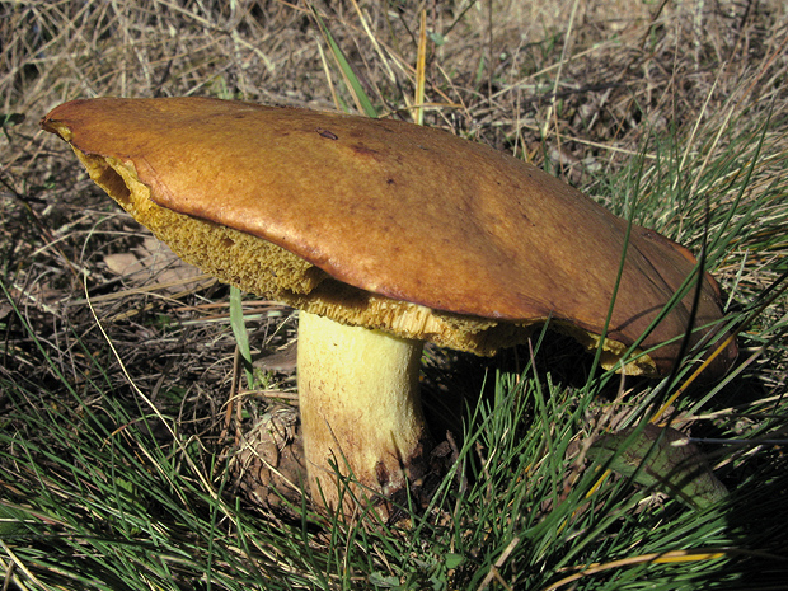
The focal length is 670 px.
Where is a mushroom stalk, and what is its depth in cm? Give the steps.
Pixel: (359, 408)
Opposite edges: (348, 327), (371, 500)
Size in the image = √((371 - 348)² + (500 - 327)²) = 175 px
True size ≈ 3.3 cm
Depth = focal length × true size / size in the image = 670 × 3.3 / 175 = 12.6 cm
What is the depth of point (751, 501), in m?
0.10
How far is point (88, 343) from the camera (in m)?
0.17
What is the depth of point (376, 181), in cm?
9.1
